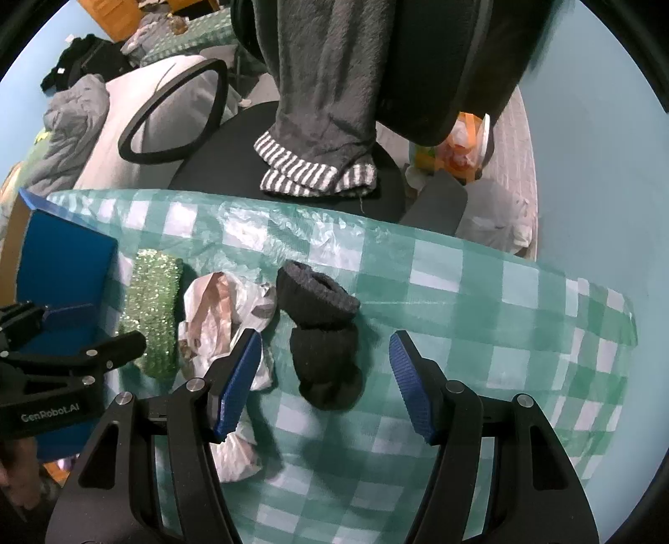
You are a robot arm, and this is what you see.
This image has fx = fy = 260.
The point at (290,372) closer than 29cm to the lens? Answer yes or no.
yes

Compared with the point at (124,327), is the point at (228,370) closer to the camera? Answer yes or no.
yes

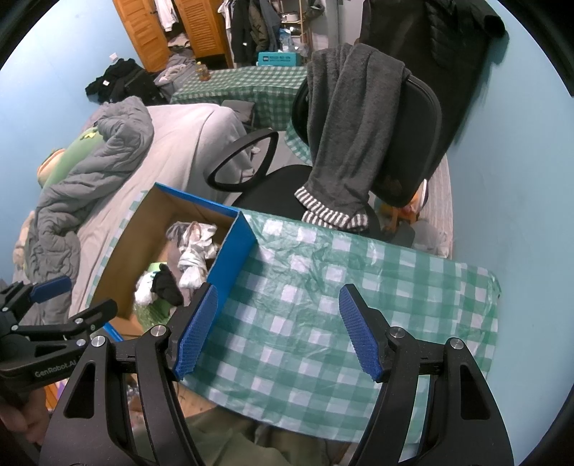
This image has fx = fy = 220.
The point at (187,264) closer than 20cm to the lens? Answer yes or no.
no

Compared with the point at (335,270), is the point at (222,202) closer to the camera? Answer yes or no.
no

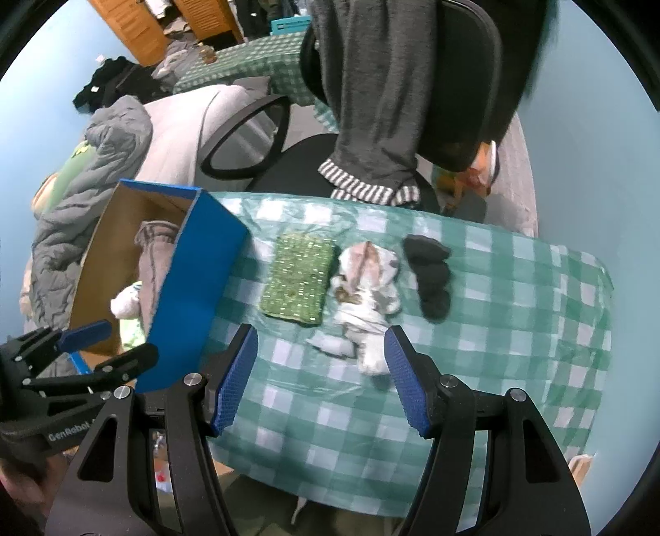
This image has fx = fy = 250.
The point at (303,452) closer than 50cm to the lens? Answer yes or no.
yes

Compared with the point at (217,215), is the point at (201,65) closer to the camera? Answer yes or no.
no

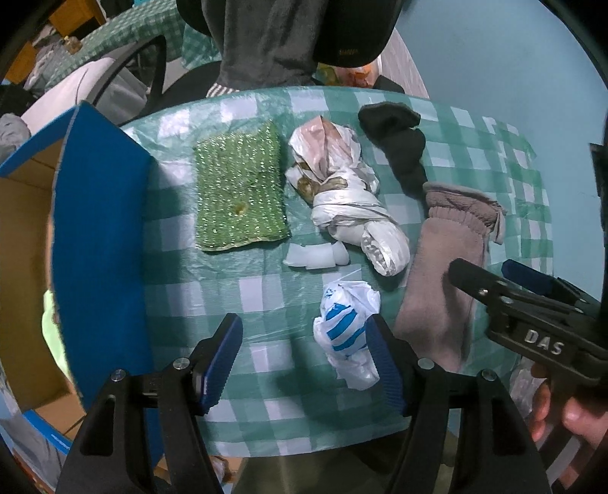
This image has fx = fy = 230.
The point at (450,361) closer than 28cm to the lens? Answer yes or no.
yes

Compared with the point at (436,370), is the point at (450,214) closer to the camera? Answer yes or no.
no

